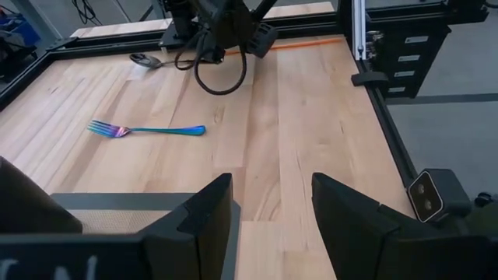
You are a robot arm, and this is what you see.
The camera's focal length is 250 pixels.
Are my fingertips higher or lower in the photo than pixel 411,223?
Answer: higher
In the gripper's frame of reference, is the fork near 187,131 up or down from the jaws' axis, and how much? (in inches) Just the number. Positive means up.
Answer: -2.6
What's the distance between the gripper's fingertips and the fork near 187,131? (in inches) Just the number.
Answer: 12.5
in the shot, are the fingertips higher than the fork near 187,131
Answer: no
